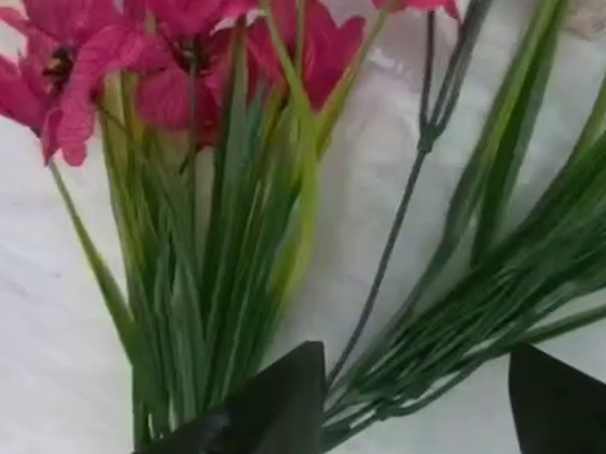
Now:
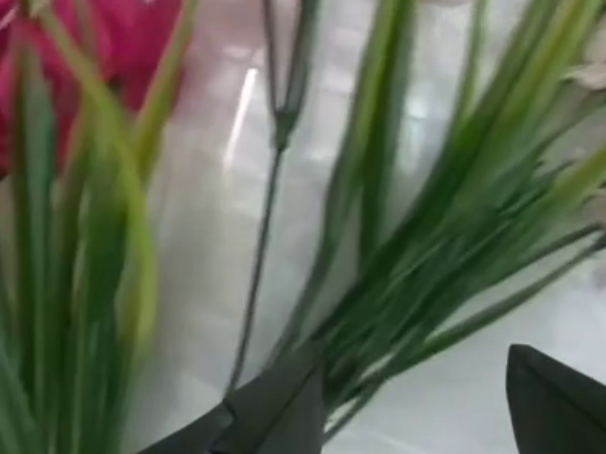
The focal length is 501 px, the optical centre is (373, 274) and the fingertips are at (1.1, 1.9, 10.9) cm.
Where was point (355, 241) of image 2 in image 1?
[473, 239]
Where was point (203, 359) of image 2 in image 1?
[329, 321]
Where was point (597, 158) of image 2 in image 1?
out of view
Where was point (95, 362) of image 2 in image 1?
[250, 308]
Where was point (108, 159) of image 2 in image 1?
[294, 143]
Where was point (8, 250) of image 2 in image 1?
[203, 206]
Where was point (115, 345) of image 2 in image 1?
[265, 297]
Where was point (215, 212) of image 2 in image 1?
[363, 199]
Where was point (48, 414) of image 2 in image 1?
[210, 345]
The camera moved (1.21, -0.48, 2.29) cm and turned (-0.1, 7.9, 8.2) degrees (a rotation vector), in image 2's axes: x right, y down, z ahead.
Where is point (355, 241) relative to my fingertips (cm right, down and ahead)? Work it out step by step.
Match in image 1: (473, 239)
Lens distortion: small
Corrected for the turn = (473, 239) rotated by (0.1, -7.9, -8.2) degrees = (397, 230)
Shift in x = 397 - 355 = 42 px
Pixels from centre = 397 - 373 = 24 px
Depth = (focal length * move right - pixels from centre * move ahead) / shift = (501 * 1.21 - 24 * 2.29) / 42 = (606.21 - 54.96) / 42 = 551.25 / 42 = 13.1 cm
Right of the camera = (x - centre x) * depth / focal length = (355 - 373) * 13.1 / 501 = -0.5 cm
Down from the camera = (y - centre y) * depth / focal length = (241 - 274) * 13.1 / 501 = -0.9 cm
From the fingertips = (right, down, depth) - fingertips = (-0.5, -0.9, 13.1) - (1.1, 1.9, 10.9) = (-1.6, -2.8, 2.2) cm
Would the fingertips close on that exact spot? no
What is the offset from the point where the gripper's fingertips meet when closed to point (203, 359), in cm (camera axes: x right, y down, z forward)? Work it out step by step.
Match in image 1: (329, 321)
Lens distortion: small
Corrected for the turn = (329, 321) rotated by (0.1, -7.9, -8.2) degrees = (266, 332)
Shift in x = 266 - 203 = 63 px
Pixels from centre = 266 - 373 = -107 px
Depth = (focal length * move right - pixels from centre * move ahead) / shift = (501 * 1.21 - (-107) * 2.29) / 63 = (606.21 - (-245.03)) / 63 = 851.24 / 63 = 13.5 cm
Right of the camera = (x - centre x) * depth / focal length = (203 - 373) * 13.5 / 501 = -4.6 cm
Down from the camera = (y - centre y) * depth / focal length = (359 - 274) * 13.5 / 501 = 2.3 cm
From the fingertips = (right, down, depth) - fingertips = (-4.6, 2.3, 13.5) - (1.1, 1.9, 10.9) = (-5.7, 0.4, 2.6) cm
Would the fingertips close on that exact spot? no
